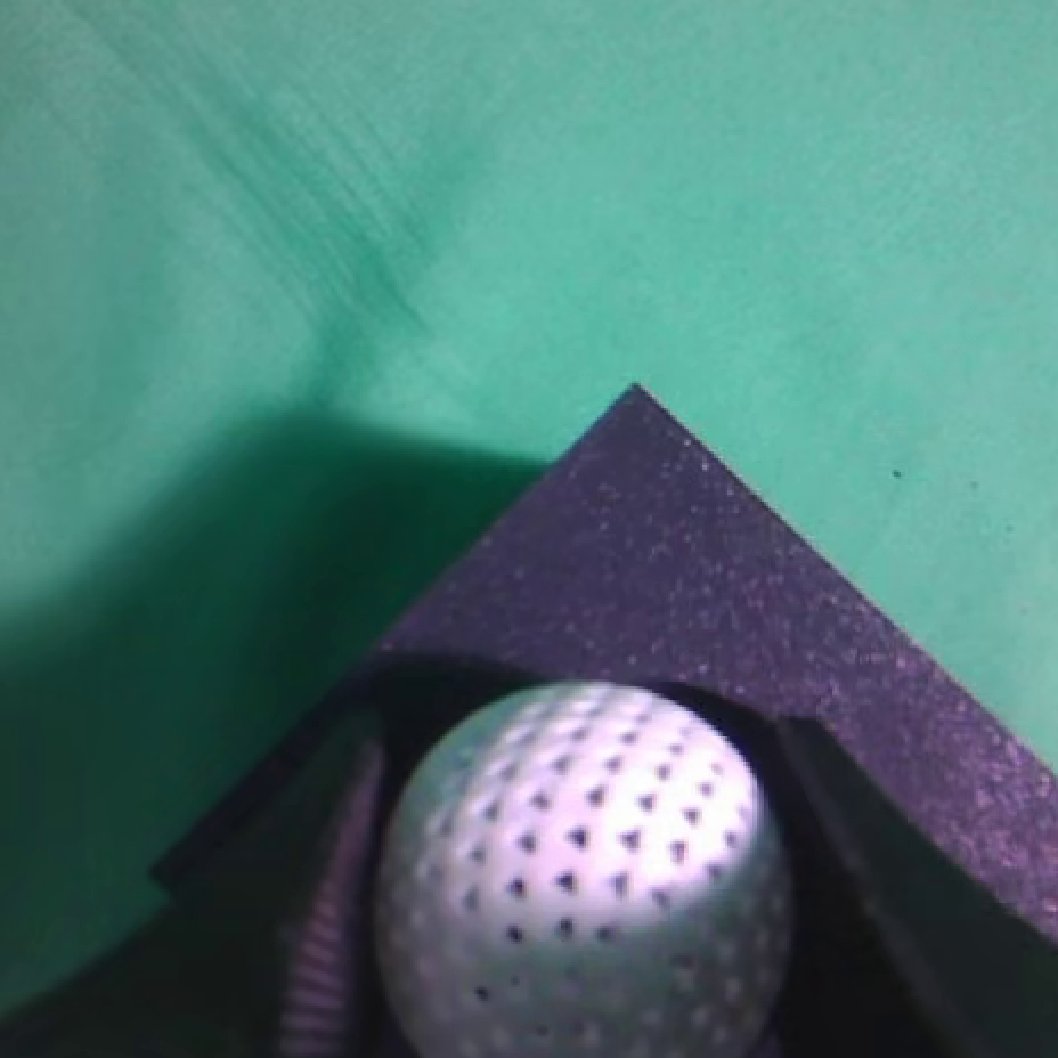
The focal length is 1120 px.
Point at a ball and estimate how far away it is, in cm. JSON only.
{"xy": [584, 890], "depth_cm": 9.1}
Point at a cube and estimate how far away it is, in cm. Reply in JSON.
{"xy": [762, 632], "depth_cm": 12.8}
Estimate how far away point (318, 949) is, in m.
0.080
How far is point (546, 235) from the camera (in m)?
0.231
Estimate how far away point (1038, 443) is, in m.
0.223
